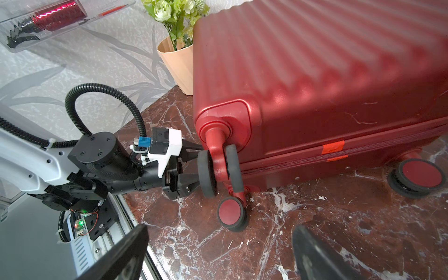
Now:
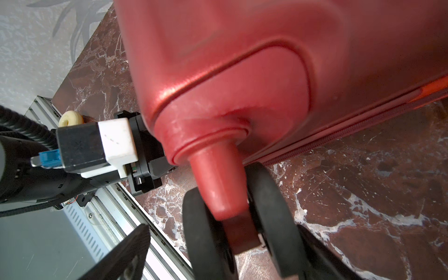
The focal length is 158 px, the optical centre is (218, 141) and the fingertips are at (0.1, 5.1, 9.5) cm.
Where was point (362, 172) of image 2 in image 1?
[347, 228]
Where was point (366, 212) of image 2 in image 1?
[357, 266]
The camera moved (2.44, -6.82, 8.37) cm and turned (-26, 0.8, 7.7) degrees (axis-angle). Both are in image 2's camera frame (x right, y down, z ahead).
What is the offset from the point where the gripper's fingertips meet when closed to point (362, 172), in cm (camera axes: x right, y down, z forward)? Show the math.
In image 1: (347, 228)
Lens distortion: small, but non-square pixels can throw off triangulation
Depth by eye ≈ 23.6 cm
Right of the camera ≈ 21.6 cm
Down from the camera ≈ 4.4 cm
Offset = (right, down, depth) - fingertips = (21.6, 4.4, 23.6) - (0.1, 5.1, 9.5) = (21.5, -0.7, 14.1) cm
Would the fingertips close on that exact spot? no
